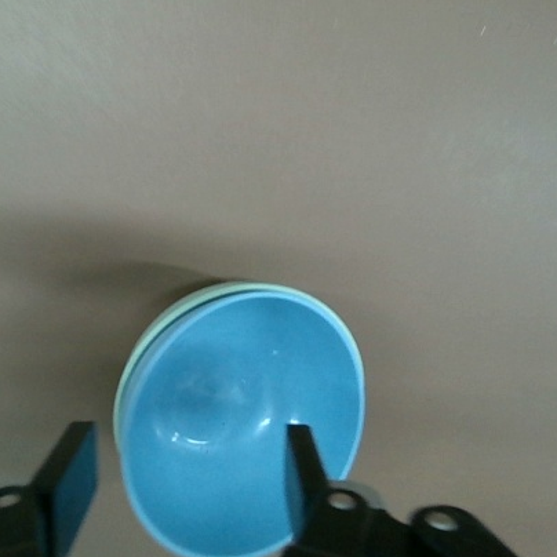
Looking down the gripper's axis, the fingertips are behind the green bowl near <122, 388> by 0.112 m.
The left/right displacement of the green bowl near <122, 388> relative to the tool tip is 0.043 m to the left.
